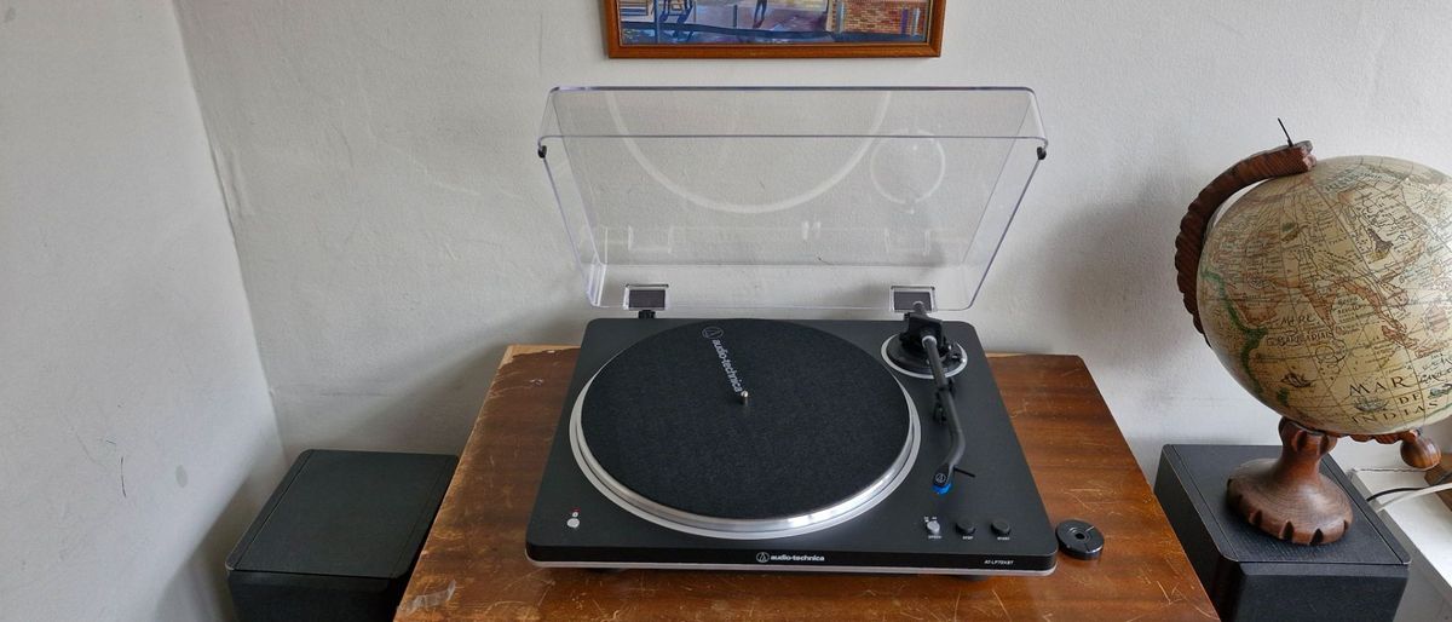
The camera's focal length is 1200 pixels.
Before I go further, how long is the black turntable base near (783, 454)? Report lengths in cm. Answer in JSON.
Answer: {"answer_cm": 36.3}
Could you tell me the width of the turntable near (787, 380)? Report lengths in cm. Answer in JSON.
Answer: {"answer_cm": 32.6}
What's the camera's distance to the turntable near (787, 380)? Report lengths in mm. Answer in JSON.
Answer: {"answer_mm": 995}
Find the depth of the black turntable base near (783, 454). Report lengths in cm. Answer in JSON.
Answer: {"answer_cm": 91.0}
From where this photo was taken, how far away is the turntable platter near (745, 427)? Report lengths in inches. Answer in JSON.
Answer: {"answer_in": 36.9}
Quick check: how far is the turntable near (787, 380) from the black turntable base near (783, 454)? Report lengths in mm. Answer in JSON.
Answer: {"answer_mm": 100}
